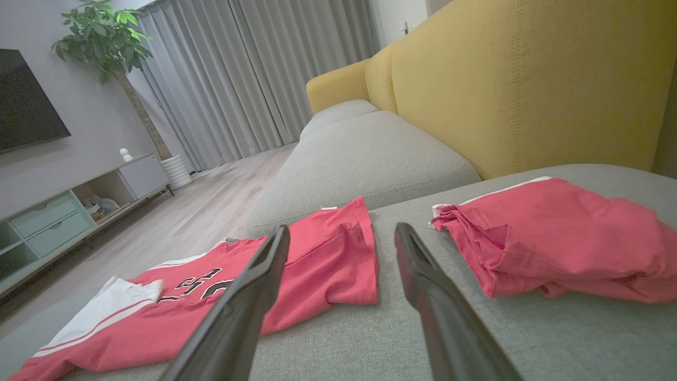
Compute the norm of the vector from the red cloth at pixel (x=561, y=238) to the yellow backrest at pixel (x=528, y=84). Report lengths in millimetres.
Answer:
364 mm
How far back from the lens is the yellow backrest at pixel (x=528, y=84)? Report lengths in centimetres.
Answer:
42.6 cm
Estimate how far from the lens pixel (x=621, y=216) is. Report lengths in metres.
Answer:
0.206 m
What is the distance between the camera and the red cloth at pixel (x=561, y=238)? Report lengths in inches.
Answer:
7.5 in
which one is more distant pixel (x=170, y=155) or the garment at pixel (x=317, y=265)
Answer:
pixel (x=170, y=155)
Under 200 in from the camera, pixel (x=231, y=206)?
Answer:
yes
